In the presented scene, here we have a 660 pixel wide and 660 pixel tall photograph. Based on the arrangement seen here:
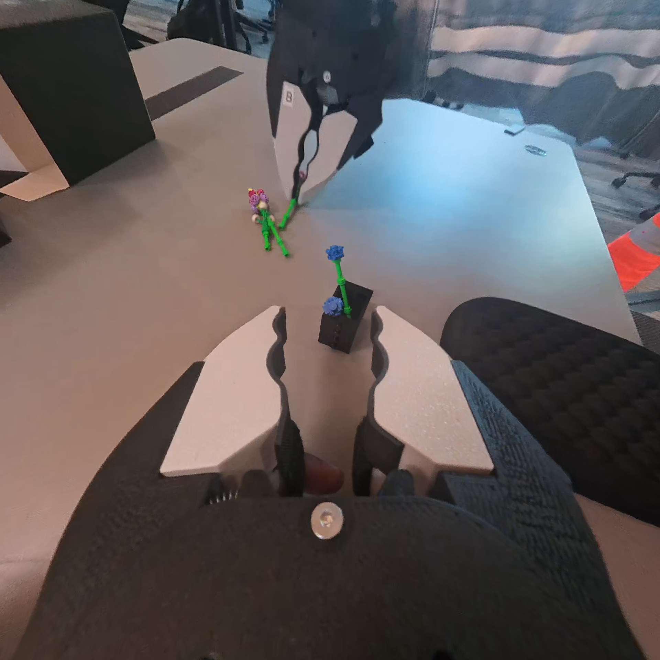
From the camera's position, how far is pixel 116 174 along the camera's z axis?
0.923ft

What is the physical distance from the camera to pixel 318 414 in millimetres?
172

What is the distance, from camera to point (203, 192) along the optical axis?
282 mm

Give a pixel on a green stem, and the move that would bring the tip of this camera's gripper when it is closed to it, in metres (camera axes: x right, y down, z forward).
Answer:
(337, 266), offset (0.006, -0.031, 0.030)

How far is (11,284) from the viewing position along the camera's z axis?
196mm

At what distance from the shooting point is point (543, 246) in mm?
298

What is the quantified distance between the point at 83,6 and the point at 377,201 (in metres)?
0.303

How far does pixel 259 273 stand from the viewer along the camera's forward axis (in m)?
0.231

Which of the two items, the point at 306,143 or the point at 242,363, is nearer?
the point at 242,363

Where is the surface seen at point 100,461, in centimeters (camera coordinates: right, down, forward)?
(-12.0, 6.8, 14.5)

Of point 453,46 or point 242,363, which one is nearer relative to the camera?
point 242,363

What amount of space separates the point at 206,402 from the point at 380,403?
0.049m

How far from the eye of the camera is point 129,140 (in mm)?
298

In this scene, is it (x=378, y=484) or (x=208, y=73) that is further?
(x=208, y=73)

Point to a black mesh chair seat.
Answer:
(553, 393)

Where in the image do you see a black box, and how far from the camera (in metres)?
(71,89), 0.232 metres

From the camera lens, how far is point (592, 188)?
196.1 cm

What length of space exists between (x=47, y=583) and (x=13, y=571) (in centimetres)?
13.0

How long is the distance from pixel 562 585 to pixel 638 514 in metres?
0.181

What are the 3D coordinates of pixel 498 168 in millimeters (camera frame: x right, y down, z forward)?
(237, -227, 390)

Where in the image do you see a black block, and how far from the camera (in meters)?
[351,321], 0.172 meters
